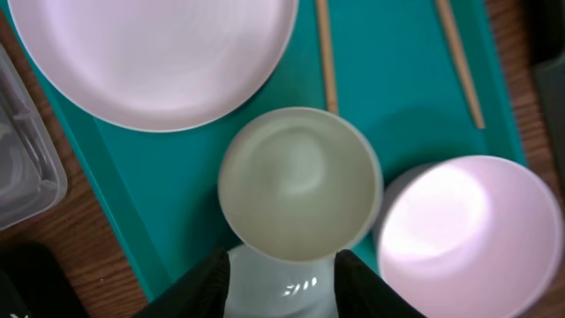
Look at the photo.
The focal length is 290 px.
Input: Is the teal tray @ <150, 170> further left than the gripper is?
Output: Yep.
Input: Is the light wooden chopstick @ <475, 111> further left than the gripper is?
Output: Nope.
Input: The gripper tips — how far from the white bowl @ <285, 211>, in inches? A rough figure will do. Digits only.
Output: 2
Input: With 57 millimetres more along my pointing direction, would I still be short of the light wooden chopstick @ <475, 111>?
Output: Yep.
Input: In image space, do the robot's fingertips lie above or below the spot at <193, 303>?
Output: Above.
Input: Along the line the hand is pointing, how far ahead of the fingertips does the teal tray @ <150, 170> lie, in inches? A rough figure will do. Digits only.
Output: 5
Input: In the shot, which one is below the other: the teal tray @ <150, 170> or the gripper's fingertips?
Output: The gripper's fingertips.
